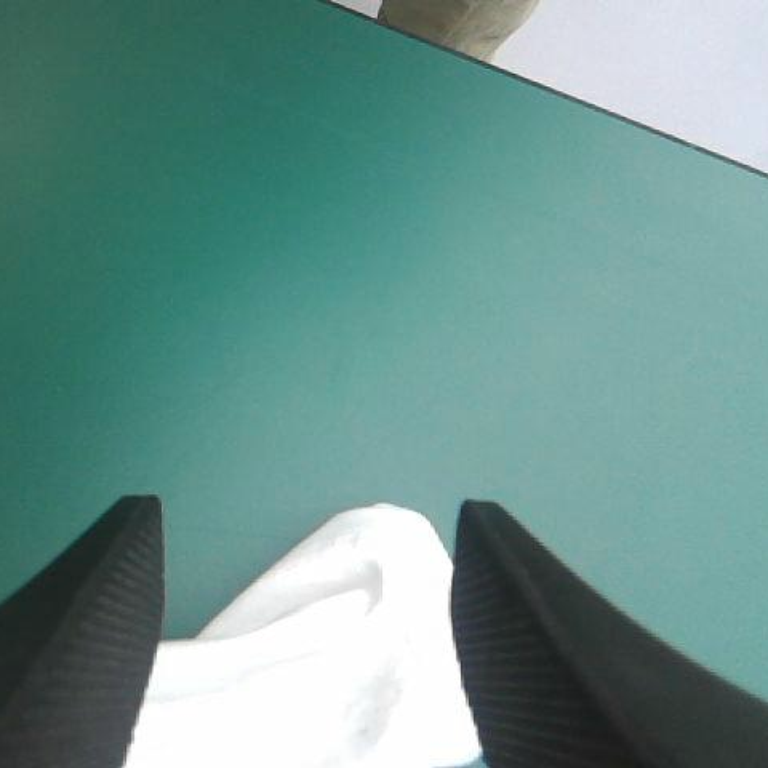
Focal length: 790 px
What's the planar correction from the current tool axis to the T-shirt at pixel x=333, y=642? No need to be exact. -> You'd move 0.01 metres right and 0.12 metres down.
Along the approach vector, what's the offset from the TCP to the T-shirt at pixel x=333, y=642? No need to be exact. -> 0.11 metres more.
